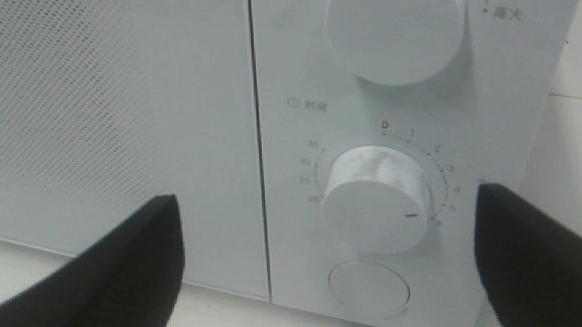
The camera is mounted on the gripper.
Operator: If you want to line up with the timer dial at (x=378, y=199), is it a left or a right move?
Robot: Right.
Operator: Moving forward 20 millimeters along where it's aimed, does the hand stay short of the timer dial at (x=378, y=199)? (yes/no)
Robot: Yes.
